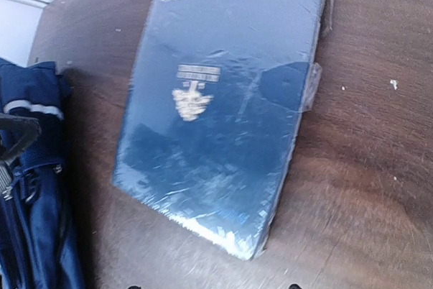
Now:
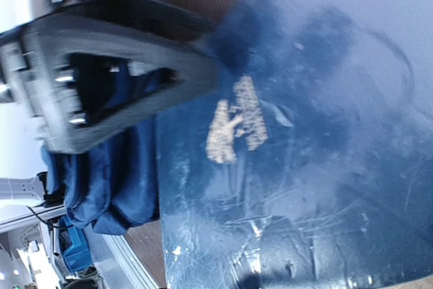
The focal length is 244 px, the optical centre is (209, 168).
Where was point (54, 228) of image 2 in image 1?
out of view
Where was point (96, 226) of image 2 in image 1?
out of view
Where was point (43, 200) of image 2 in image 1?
out of view
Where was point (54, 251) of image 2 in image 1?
out of view
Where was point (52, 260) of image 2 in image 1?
out of view
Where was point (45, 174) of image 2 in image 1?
out of view
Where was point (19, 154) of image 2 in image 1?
out of view
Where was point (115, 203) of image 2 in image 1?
out of view
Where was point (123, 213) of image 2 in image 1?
out of view
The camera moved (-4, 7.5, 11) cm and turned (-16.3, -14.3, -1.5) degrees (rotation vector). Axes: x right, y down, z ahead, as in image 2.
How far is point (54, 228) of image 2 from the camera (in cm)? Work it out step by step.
Match in image 1: out of view, so can't triangulate
Depth by eye ~ 78.5 cm
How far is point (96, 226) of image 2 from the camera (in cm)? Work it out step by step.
Match in image 1: out of view, so can't triangulate
Depth by eye ~ 28.1 cm
